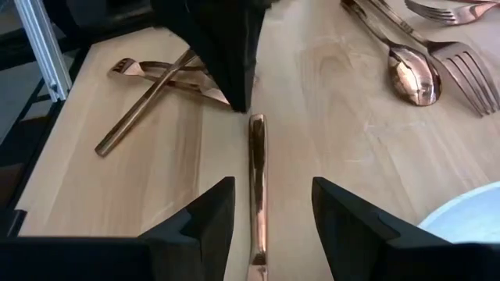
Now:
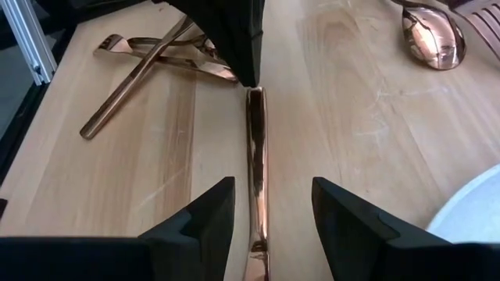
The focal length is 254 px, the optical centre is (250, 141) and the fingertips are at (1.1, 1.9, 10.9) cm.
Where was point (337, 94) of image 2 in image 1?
[329, 123]
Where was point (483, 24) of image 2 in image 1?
[455, 68]
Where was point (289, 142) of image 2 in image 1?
[286, 167]
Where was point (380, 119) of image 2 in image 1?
[367, 148]
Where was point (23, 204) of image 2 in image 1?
[41, 216]
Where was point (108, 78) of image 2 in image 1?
[120, 98]
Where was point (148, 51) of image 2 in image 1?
[160, 75]
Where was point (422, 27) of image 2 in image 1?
[405, 66]
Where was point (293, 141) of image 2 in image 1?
[290, 166]
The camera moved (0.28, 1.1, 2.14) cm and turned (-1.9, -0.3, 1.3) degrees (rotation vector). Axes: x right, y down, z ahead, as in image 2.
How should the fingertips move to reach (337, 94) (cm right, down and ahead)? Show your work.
In image 1: (329, 123)
Lens distortion: small
Corrected for the turn = (329, 123) rotated by (1.9, 0.3, -1.3) degrees = (330, 113)
Parallax in y = 113 - 94 = 19 px
Pixels from centre = 113 - 141 = -28 px
Depth = (focal length * move down - pixels from centre * move ahead) / parallax = (254 * 1.1 - (-28) * 2.14) / 19 = (279.4 - (-59.92)) / 19 = 339.32 / 19 = 17.9 cm
Right of the camera = (x - centre x) * depth / focal length = (337 - 250) * 17.9 / 254 = 6.1 cm
Down from the camera = (y - centre y) * depth / focal length = (94 - 141) * 17.9 / 254 = -3.3 cm
From the fingertips = (right, down, depth) - fingertips = (6.1, -3.3, 17.9) - (1.1, 1.9, 10.9) = (5.0, -5.2, 7.0) cm
Between the fingers? no
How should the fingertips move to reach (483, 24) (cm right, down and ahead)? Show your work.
In image 1: (455, 68)
Lens distortion: small
Corrected for the turn = (455, 68) rotated by (1.9, 0.3, -1.3) degrees = (458, 54)
Parallax in y = 54 - 24 = 30 px
Pixels from centre = 54 - 141 = -87 px
Depth = (focal length * move down - pixels from centre * move ahead) / parallax = (254 * 1.1 - (-87) * 2.14) / 30 = (279.4 - (-186.18)) / 30 = 465.58 / 30 = 15.5 cm
Right of the camera: about 14.4 cm
Down from the camera: about -7.2 cm
From the fingertips = (right, down, depth) - fingertips = (14.4, -7.2, 15.5) - (1.1, 1.9, 10.9) = (13.3, -9.1, 4.6) cm
Between the fingers? no
